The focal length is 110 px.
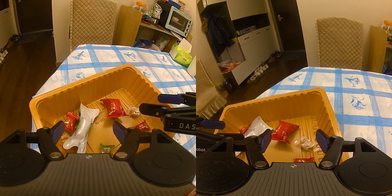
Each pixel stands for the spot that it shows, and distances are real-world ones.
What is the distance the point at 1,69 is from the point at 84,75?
1.834m

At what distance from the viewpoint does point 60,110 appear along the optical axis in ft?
0.767

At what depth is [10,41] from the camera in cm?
164.9

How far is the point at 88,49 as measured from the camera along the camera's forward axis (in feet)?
1.404

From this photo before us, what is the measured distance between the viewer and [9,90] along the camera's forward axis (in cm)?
109.3

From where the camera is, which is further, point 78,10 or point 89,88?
point 78,10

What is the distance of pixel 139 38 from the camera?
122.5 centimetres

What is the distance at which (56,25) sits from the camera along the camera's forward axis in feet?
3.202

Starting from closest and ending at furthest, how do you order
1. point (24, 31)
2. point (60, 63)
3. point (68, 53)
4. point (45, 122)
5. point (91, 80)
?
point (45, 122) → point (91, 80) → point (68, 53) → point (60, 63) → point (24, 31)

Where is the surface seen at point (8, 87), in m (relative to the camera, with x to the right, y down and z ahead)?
(-1.144, -0.133, 1.114)

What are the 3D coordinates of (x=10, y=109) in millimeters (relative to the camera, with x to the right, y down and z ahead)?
(-959, 135, 955)

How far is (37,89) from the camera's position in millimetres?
1169

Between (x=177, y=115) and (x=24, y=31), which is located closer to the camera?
(x=177, y=115)

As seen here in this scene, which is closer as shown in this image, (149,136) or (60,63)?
(149,136)

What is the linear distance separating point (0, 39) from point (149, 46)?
252.6cm

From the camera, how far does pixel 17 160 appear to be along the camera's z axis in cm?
4.4

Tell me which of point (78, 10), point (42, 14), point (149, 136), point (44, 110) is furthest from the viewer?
point (42, 14)

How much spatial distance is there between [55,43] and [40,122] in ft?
4.224

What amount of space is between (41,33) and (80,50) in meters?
2.529

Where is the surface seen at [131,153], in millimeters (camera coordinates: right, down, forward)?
(22, 35, 62)

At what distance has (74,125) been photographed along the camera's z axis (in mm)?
226

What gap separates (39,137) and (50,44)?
2174 millimetres

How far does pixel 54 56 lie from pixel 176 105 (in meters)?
1.691
